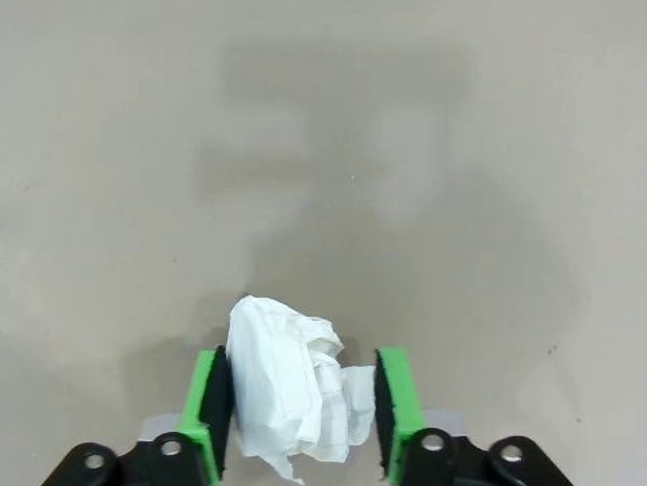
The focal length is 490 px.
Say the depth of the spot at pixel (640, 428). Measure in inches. 6.7 inches
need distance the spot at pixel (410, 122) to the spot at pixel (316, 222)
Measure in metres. 0.044 metres
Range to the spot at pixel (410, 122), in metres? 0.151 metres
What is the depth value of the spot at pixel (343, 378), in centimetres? 13.7 centimetres
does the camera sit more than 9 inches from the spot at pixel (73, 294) Nope
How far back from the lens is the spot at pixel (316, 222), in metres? 0.155 metres
